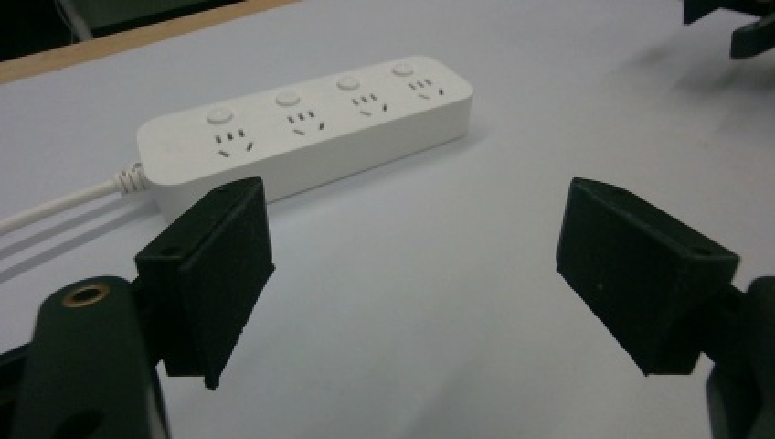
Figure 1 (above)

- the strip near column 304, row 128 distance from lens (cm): 23
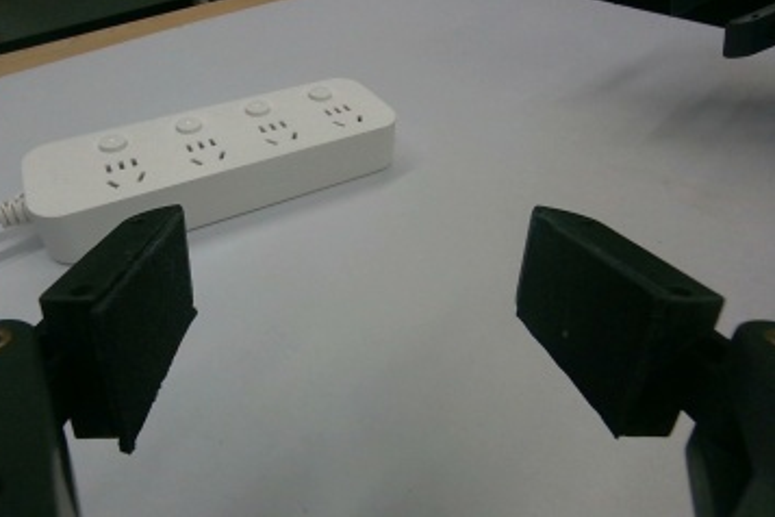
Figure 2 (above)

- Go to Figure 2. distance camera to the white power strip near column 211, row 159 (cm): 24
